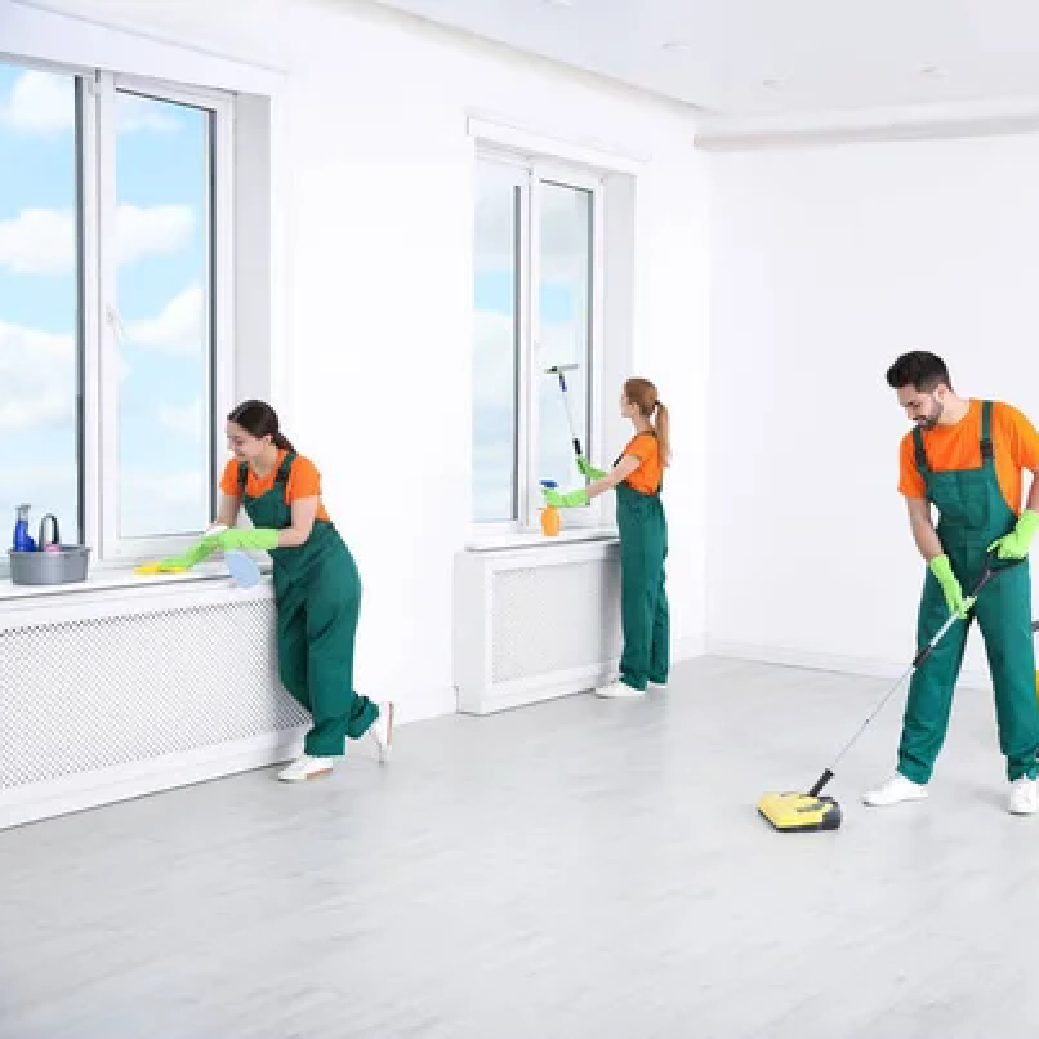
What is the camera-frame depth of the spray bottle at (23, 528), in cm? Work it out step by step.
Edges: (23, 502), (23, 551)
Actual size across the line of sight ~ 15.1 cm
Size in the image = 551 - 502 = 49 px
Focal length ~ 1600 px
Distance = focal length * actual size / size in the image = 1600 * 15.1 / 49 = 493.1 cm
